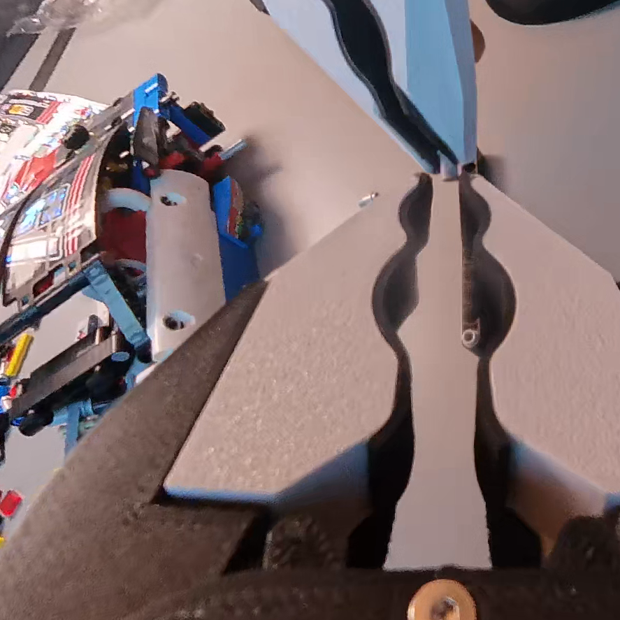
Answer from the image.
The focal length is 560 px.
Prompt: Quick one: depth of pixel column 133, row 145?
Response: about 258 mm

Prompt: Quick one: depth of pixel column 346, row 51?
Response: about 137 mm

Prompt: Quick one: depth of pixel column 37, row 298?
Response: about 238 mm

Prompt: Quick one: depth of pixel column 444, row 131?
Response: about 132 mm

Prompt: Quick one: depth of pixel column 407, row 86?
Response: about 127 mm

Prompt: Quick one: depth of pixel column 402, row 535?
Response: about 184 mm

